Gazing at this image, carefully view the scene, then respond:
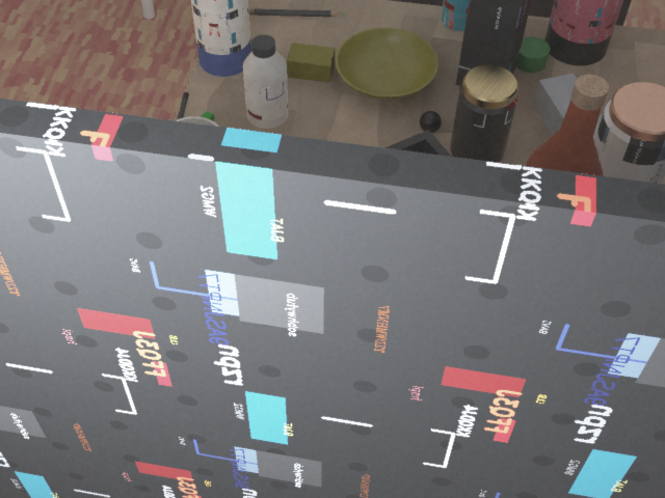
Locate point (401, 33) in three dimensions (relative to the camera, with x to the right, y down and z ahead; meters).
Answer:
(0.097, -0.304, 1.297)

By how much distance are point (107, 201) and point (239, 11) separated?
0.85m

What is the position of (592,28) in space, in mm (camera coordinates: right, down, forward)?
(351, -298, 1250)

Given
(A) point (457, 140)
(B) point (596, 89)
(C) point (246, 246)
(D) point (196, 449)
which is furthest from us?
(A) point (457, 140)

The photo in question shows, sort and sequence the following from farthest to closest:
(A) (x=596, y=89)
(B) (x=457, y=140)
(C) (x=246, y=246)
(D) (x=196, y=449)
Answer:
(B) (x=457, y=140) → (A) (x=596, y=89) → (D) (x=196, y=449) → (C) (x=246, y=246)

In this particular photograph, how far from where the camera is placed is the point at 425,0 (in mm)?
1782

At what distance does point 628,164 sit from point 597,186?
28.39 inches

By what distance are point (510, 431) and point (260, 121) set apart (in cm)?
77.2

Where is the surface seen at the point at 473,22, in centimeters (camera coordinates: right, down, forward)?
(18.1, -29.2, 118.5)

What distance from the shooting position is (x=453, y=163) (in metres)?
0.38

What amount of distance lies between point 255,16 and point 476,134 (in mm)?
427

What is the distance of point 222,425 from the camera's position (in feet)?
1.90

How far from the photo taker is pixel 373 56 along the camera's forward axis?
1.30 metres

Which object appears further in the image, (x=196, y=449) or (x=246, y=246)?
(x=196, y=449)

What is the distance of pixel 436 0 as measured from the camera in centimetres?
177.8

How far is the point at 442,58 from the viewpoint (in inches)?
51.57

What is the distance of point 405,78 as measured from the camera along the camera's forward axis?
127.8 cm

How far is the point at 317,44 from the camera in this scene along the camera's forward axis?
52.21 inches

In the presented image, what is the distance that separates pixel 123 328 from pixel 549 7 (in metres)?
1.44

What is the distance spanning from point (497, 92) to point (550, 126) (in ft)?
0.53

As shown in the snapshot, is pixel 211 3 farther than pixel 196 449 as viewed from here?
Yes

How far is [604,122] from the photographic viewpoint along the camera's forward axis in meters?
1.05
